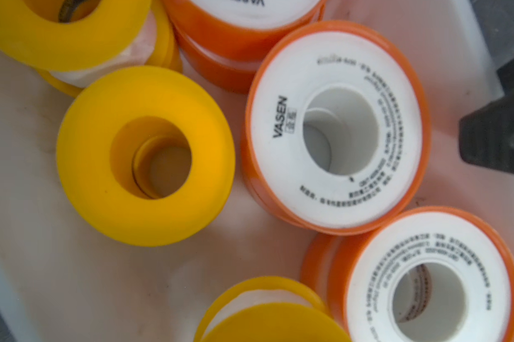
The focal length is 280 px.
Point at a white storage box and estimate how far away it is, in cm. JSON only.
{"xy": [100, 304], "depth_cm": 9.7}
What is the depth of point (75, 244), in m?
0.099
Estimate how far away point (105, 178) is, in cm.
9.4
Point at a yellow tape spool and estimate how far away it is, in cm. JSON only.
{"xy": [144, 105], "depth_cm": 9.6}
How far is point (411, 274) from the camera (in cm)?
12.2
